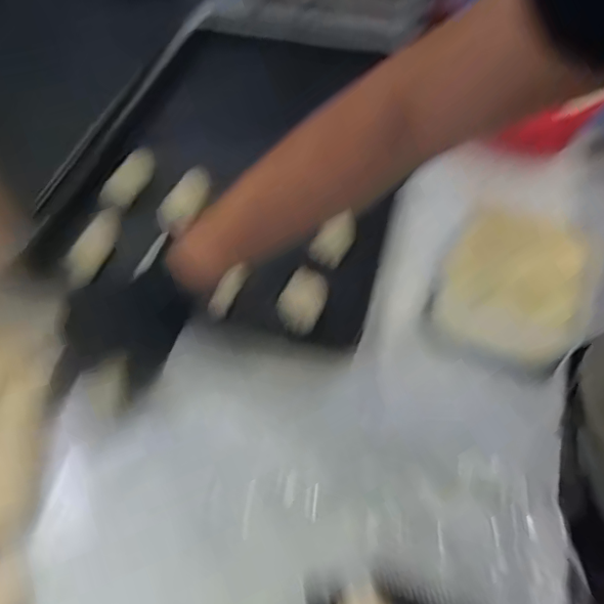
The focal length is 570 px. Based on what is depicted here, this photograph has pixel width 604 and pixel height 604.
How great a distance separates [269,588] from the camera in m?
0.45

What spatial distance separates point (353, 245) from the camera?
66.9cm

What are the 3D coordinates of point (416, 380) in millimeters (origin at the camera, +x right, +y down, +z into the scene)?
(114, 78, 569)

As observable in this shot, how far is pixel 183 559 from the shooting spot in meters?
0.46

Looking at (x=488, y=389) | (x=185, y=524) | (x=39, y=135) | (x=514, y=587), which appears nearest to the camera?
(x=514, y=587)

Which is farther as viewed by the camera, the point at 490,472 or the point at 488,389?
the point at 488,389

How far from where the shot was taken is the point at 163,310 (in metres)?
0.51

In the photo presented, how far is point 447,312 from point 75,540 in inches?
16.97

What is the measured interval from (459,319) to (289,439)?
25.1 cm

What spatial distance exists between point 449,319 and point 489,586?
28.8cm

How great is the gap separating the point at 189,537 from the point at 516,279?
43.8 cm

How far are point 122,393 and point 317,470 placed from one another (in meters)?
0.20

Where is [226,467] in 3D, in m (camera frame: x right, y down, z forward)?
(-0.066, 0.145, 0.499)

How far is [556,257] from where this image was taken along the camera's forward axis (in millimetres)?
645

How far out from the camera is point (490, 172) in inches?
24.19

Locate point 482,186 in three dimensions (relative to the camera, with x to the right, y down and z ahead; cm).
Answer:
(19.6, -12.5, 61.8)

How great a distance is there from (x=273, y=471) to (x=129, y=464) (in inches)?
4.89

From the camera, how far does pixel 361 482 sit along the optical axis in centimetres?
49.4

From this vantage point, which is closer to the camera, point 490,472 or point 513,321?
point 490,472

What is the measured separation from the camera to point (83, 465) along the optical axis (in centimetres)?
48.2

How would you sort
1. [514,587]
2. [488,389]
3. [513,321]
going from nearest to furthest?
[514,587]
[488,389]
[513,321]

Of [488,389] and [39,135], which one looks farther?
[39,135]

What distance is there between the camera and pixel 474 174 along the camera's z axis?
611 millimetres
